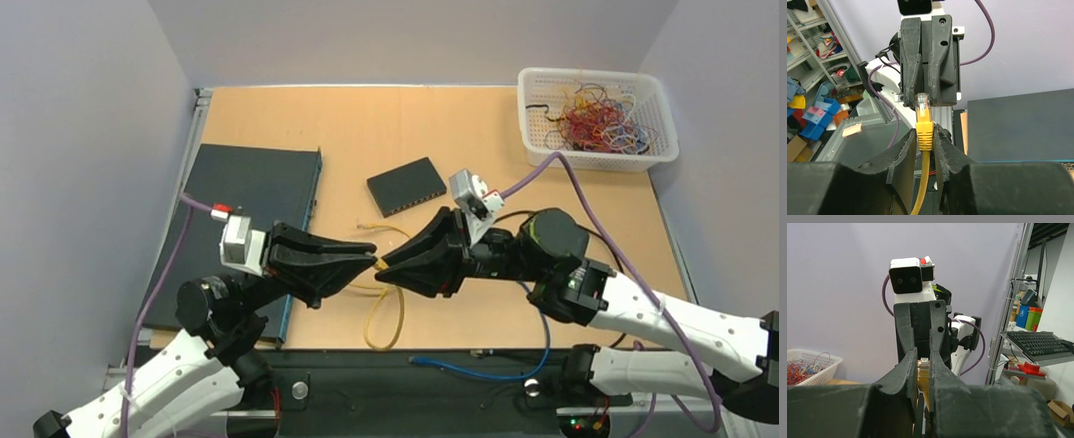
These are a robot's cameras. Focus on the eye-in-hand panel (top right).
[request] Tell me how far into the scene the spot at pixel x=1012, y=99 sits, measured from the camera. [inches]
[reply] 25.3in
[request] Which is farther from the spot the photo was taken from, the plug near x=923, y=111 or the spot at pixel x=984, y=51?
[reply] the spot at pixel x=984, y=51
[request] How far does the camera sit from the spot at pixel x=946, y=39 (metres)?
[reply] 0.181m
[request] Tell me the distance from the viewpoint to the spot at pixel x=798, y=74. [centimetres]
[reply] 238.6cm
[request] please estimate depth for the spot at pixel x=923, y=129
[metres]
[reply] 0.136m
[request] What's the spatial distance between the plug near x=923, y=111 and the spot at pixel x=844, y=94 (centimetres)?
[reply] 224.3cm
